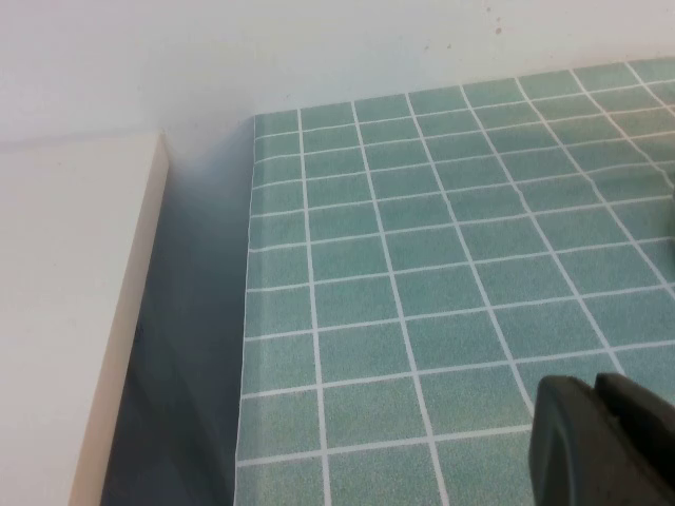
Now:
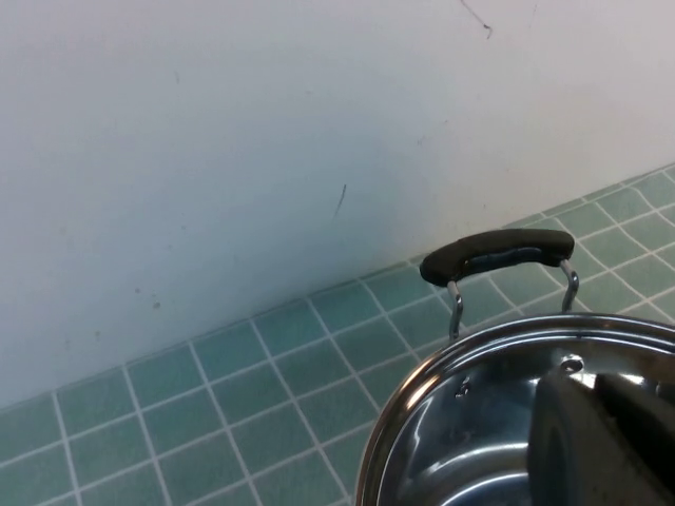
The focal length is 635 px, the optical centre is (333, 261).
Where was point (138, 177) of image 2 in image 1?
out of view
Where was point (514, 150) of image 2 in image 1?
out of view
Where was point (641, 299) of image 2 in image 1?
out of view
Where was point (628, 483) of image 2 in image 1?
on the gripper
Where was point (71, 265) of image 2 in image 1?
out of view
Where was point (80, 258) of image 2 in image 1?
out of view
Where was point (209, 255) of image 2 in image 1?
out of view
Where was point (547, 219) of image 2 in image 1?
out of view
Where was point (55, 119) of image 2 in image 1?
out of view
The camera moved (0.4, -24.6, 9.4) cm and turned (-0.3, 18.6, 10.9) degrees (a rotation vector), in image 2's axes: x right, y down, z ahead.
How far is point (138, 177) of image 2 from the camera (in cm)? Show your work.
Same point in image 1: out of view, so can't triangulate
Depth by eye ≈ 40.7 cm
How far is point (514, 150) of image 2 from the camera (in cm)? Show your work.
Same point in image 1: out of view, so can't triangulate
Depth by eye ≈ 55.2 cm
